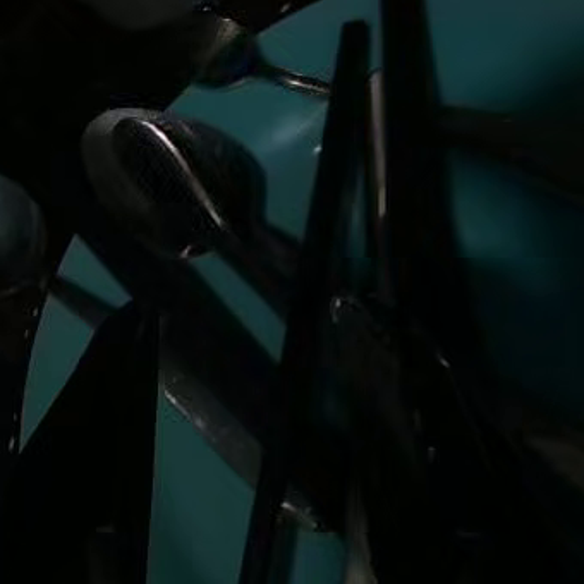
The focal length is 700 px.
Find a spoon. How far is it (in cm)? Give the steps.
Position in the image: (182, 186)
Edge pixels: (168, 255), (226, 136)
Span in the image = √((226 − 168)² + (255 − 136)²) = 132 px
Real span ≈ 4.2 cm
Depth = focal length × real span / span in the image = 700 × 4.2 / 132 = 22.3 cm
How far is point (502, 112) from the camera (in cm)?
17.1
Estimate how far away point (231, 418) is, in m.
0.176
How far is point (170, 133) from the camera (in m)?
0.222
